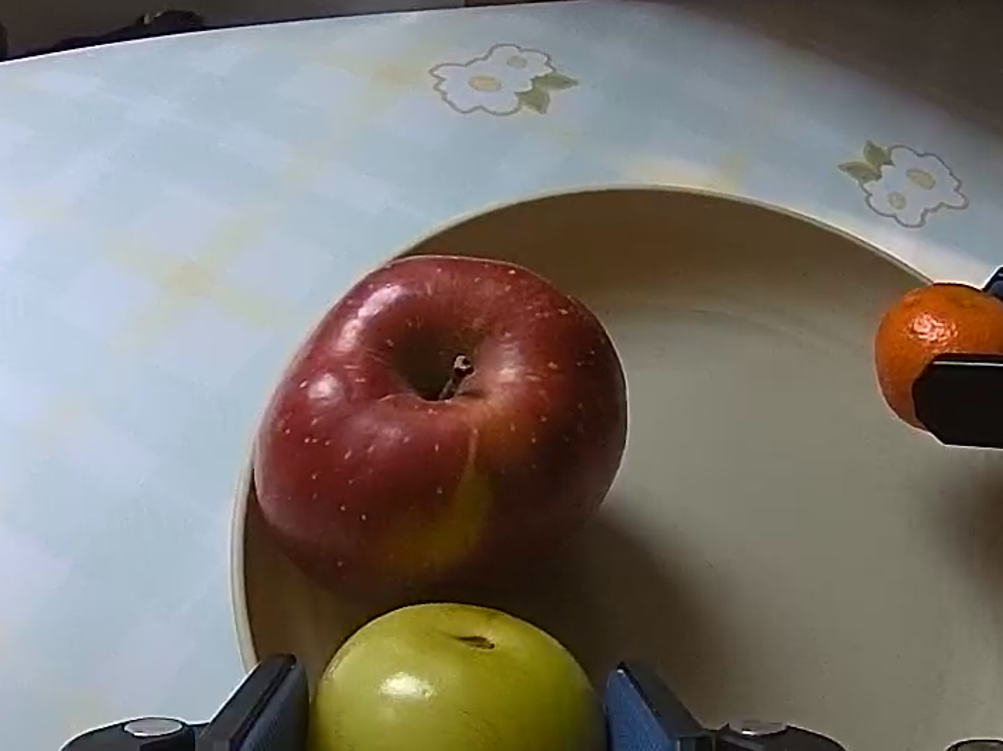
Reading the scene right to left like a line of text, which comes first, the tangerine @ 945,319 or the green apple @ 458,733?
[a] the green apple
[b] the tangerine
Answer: b
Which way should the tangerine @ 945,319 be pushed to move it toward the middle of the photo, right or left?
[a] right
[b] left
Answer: b
